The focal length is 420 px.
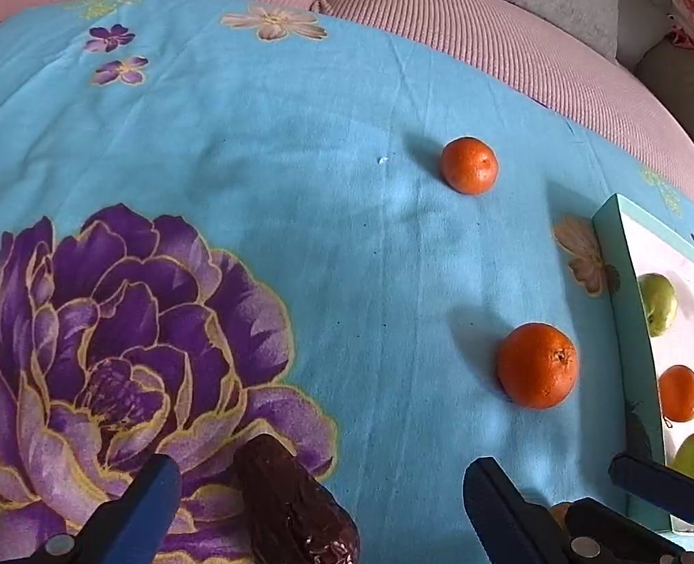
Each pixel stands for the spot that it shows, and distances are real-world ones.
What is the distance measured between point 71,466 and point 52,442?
0.011m

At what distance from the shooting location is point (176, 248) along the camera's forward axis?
167mm

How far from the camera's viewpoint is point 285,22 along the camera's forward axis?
30.5 centimetres

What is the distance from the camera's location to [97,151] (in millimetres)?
185

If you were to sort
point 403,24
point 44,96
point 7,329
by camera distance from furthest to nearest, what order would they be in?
point 403,24 → point 44,96 → point 7,329

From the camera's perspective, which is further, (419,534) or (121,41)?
(121,41)

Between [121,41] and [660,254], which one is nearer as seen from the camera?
[121,41]

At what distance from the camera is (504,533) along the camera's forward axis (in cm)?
6.8

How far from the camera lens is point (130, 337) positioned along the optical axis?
0.140m

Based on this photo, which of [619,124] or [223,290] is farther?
[619,124]

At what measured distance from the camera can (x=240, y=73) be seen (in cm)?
24.9

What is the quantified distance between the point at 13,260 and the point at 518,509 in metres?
0.200

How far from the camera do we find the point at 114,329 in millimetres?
140

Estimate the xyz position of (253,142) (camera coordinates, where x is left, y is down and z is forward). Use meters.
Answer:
(0.050, -0.078, 0.217)

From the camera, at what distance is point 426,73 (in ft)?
1.029

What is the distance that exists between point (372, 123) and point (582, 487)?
237mm

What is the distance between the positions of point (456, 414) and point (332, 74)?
0.775 ft

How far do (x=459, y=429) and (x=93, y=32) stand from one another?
0.371 meters

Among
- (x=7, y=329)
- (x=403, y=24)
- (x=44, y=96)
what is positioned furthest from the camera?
(x=403, y=24)

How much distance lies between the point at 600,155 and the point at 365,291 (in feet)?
1.051

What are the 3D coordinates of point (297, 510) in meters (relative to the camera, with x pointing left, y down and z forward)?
(0.014, 0.066, 0.107)

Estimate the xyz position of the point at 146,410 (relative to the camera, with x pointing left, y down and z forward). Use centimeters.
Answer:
(7.0, 4.3, 12.9)

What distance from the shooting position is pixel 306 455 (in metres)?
0.139
